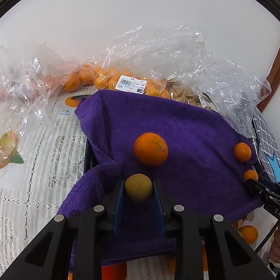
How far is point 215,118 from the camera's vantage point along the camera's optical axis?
0.839 ft

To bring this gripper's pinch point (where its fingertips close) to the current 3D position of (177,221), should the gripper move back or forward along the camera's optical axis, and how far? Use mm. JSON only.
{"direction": "back", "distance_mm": 63}

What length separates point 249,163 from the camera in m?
0.210

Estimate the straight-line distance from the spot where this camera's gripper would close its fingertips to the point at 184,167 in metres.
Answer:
0.080

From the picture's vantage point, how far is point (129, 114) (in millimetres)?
206

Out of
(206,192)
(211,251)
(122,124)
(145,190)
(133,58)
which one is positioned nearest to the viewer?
(211,251)

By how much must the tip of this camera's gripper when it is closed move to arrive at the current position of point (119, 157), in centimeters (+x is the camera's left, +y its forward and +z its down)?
(2.3, 3.0, -2.4)

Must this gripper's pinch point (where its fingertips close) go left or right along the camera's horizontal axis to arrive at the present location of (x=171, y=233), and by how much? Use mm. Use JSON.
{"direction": "right", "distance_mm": 20}

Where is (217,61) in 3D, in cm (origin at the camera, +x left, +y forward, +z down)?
(-19.0, 24.2, -19.7)

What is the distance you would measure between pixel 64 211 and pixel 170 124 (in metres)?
0.208

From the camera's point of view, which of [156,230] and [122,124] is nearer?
[156,230]

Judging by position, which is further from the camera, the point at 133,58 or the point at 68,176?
the point at 133,58

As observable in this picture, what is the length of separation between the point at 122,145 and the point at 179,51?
0.914 ft

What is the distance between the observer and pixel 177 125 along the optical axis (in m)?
0.237

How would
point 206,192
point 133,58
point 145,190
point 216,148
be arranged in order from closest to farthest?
1. point 145,190
2. point 206,192
3. point 216,148
4. point 133,58

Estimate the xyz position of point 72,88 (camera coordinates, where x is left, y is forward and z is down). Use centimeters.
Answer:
(13.4, 22.7, -10.5)

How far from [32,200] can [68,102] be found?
17.2cm

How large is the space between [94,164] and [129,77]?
0.205 meters

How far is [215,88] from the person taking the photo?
27.2 centimetres

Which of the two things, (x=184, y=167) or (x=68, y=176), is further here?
(x=184, y=167)

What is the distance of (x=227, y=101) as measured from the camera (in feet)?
0.912

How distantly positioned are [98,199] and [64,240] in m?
0.052

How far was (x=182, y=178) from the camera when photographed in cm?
16.2

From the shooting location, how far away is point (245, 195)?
16.7cm

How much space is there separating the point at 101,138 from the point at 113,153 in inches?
0.95

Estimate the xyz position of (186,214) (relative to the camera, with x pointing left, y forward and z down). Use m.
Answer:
(-0.027, 0.064, 0.043)

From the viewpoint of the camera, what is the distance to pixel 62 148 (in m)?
0.149
